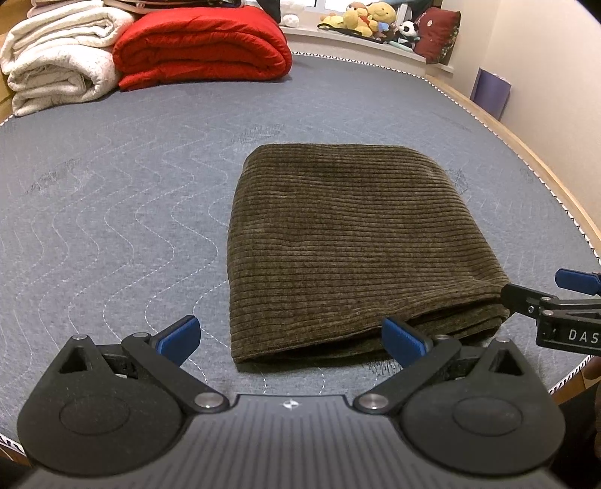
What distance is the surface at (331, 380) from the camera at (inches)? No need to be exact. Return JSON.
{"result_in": 8}
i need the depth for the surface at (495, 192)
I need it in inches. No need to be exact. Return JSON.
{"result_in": 17}
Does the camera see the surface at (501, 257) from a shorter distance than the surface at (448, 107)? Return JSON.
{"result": true}
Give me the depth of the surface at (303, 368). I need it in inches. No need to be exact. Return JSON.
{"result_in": 8}
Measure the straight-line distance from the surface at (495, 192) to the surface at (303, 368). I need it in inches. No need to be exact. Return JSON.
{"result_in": 20}
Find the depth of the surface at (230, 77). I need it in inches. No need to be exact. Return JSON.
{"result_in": 27}
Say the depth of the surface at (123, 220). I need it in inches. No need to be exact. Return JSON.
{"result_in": 11}
